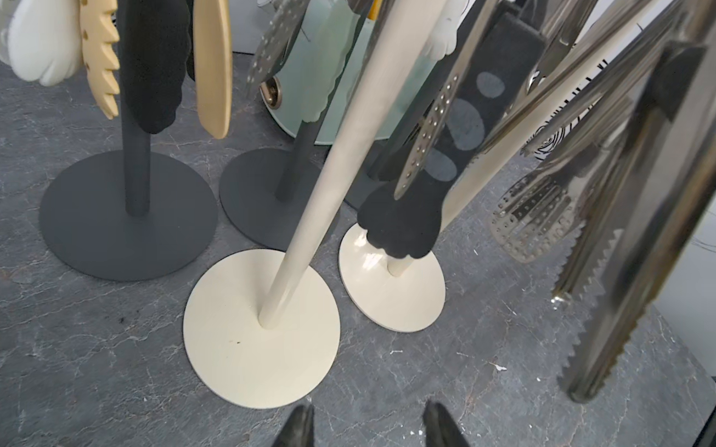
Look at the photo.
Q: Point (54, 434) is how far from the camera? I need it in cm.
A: 24.9 cm.
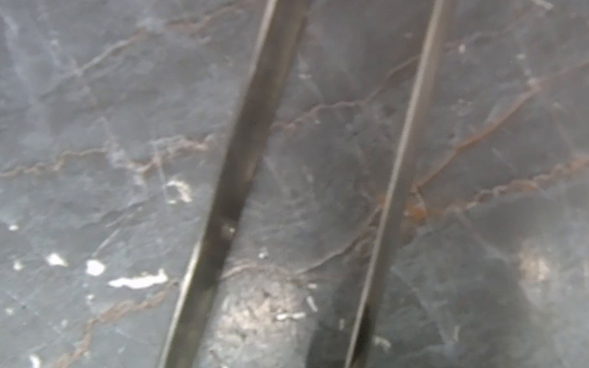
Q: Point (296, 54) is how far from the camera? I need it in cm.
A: 8.4 cm.
